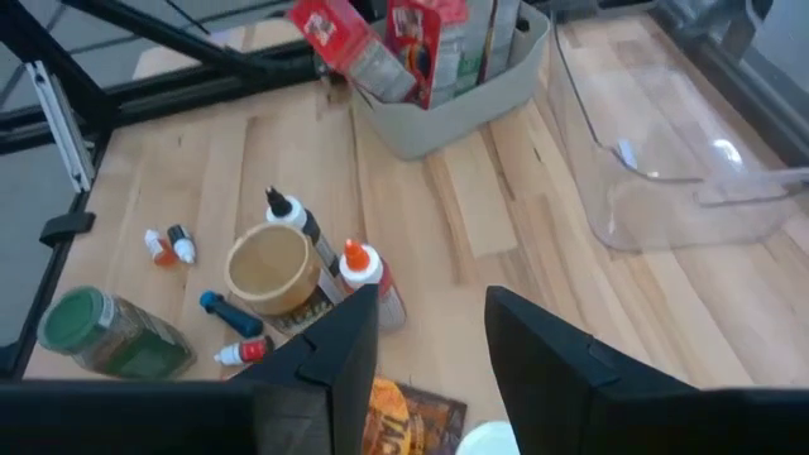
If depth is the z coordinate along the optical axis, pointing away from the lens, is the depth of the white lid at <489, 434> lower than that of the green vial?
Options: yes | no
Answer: yes
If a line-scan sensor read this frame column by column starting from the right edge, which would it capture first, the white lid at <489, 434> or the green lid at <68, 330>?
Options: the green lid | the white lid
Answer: the white lid
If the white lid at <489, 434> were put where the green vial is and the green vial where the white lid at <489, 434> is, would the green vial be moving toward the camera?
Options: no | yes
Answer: yes
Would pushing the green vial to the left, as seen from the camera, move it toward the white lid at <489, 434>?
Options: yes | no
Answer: no
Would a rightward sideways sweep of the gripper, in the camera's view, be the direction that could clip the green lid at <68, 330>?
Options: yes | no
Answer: no
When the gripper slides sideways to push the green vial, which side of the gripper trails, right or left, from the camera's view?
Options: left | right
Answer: right
